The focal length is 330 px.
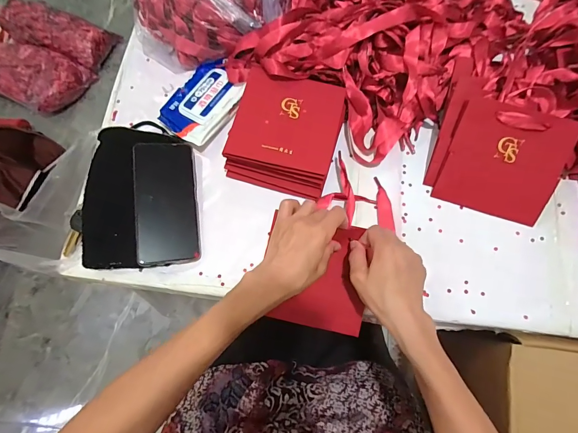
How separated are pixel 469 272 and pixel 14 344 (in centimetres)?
155.5

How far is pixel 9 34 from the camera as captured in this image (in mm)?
1423

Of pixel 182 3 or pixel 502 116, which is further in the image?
pixel 182 3

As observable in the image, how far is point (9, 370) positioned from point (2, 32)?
140.5 centimetres

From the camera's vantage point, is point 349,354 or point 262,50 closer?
point 262,50

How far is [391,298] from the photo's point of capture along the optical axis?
339 mm

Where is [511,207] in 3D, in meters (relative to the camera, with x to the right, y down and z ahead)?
(0.303, -0.013, 0.438)

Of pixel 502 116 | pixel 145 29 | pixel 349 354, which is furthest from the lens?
pixel 349 354

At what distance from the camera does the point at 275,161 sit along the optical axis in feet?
1.421

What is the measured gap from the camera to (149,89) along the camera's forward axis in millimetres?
527

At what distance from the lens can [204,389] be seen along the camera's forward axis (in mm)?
494

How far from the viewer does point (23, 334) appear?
4.052 feet

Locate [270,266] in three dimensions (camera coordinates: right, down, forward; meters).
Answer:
(-0.019, 0.054, 0.356)

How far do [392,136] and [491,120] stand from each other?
0.124 meters

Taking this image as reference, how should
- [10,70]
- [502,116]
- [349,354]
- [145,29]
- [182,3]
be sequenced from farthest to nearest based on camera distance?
[10,70]
[349,354]
[145,29]
[182,3]
[502,116]

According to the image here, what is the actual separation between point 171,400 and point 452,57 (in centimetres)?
56.3

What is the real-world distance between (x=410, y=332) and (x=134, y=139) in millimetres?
416

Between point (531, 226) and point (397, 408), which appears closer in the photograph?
point (531, 226)

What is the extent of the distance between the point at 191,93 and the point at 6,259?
0.342 metres

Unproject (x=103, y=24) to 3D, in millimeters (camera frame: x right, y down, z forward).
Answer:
(-864, -897, 1543)

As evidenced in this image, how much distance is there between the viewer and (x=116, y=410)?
0.279m

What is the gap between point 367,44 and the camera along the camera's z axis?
1.489ft

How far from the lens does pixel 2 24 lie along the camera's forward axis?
55.08 inches
